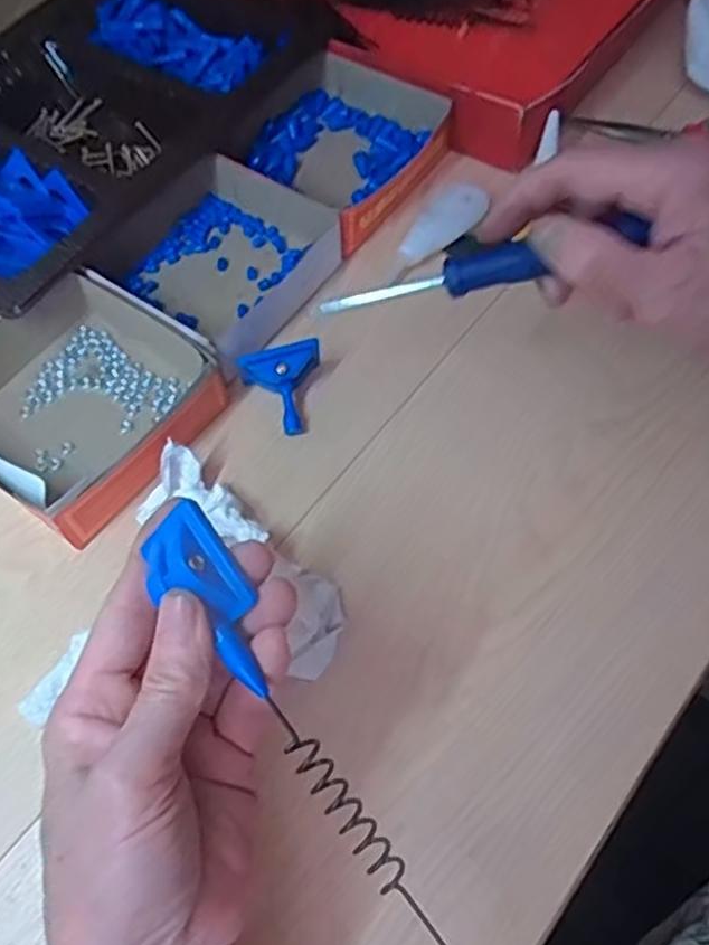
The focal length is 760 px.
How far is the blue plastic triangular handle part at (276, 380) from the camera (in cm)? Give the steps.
Edge pixels: (292, 341), (292, 436)
Physical span ~ 5.1 cm
Apparent span = 436 - 341 = 95 px
Depth = focal length * physical span / apparent span = 760 * 5.1 / 95 = 40.8 cm
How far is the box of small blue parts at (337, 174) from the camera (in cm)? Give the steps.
Edge pixels: (328, 51), (350, 258)
Physical span ~ 13.0 cm
Apparent span = sqrt((350 - 328)**2 + (258 - 51)**2) = 208 px
Depth = focal length * physical span / apparent span = 760 * 13.0 / 208 = 47.5 cm
